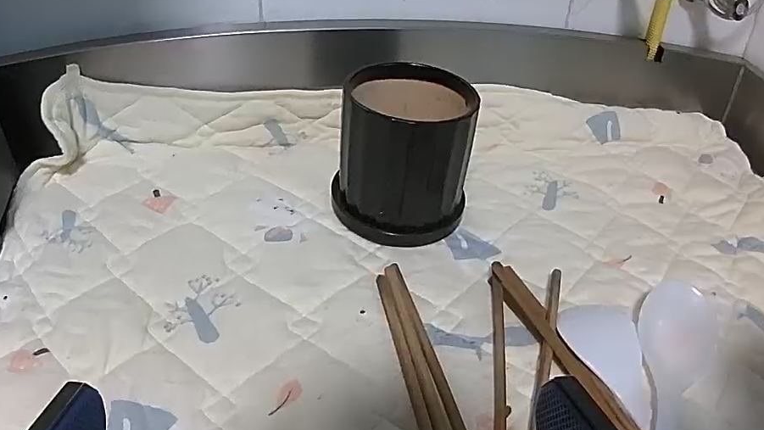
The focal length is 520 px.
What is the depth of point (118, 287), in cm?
36.9
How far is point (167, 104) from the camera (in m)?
0.482
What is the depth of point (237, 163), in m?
0.486
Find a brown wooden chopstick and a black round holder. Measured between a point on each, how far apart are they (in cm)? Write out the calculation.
Brown wooden chopstick: at (394, 275), depth ≈ 37.9 cm
Black round holder: at (409, 182), depth ≈ 37.1 cm
Difference in the image plane ≈ 6.7 cm
Depth difference = 37.9 − 37.1 = 0.8 cm
Straight-line distance = √(difference in the image plane² + depth difference²) = √(6.7² + 0.8²) = 6.7 cm
